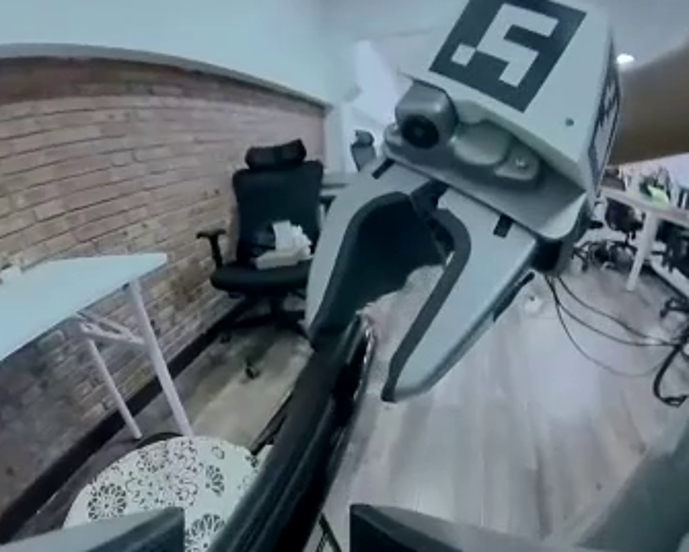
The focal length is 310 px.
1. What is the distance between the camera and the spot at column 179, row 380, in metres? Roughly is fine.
Around 1.3 m
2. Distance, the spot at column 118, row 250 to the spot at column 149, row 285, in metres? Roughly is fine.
Around 0.2 m
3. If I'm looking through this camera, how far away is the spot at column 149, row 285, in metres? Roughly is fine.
Around 1.2 m
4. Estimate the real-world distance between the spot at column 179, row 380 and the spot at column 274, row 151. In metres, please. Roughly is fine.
Around 1.4 m
